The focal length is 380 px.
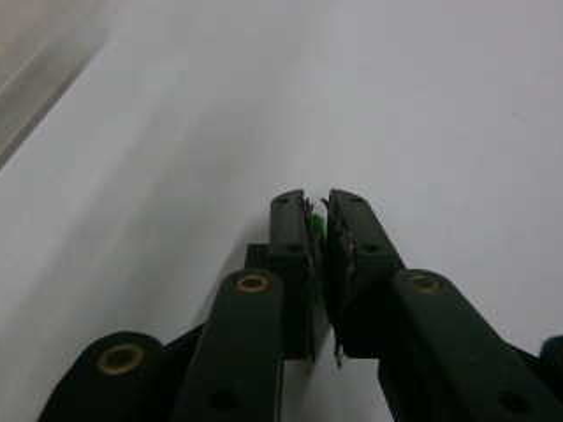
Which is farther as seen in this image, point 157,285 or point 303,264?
point 157,285

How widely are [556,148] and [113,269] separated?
0.145 m

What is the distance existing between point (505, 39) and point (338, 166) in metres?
0.089

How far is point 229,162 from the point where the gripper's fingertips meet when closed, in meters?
0.035

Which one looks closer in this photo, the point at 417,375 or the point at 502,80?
the point at 417,375

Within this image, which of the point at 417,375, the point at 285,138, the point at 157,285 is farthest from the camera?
the point at 285,138

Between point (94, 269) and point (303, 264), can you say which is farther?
point (94, 269)

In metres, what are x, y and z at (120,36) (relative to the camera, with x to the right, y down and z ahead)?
(-0.059, -0.064, 0.138)

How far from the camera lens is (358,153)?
12.3cm

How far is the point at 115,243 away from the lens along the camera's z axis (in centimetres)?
10.8

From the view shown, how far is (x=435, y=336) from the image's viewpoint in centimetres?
5.8

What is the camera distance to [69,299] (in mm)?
101

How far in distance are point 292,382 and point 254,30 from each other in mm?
120

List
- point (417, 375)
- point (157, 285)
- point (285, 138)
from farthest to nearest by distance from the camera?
point (285, 138) > point (157, 285) > point (417, 375)

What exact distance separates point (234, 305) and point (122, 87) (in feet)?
0.323

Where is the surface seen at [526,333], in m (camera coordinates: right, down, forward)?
(0.067, 0.033, 0.104)

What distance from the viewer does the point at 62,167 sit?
0.116m

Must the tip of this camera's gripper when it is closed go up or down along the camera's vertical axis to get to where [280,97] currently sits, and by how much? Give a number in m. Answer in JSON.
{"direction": "up", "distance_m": 0.046}

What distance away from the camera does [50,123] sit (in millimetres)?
122

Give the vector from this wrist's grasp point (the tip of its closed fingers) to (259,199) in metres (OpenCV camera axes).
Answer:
(-0.016, -0.011, 0.002)

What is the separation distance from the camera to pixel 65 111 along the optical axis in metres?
0.124

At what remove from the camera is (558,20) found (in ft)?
0.496

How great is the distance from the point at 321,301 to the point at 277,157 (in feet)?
0.165

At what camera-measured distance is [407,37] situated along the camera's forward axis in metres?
0.144

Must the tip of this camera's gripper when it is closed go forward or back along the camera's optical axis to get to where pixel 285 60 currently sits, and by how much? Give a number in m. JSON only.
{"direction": "forward", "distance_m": 0.023}

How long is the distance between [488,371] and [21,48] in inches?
6.51

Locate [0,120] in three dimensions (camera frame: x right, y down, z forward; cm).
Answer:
(-9.0, -2.9, 12.2)
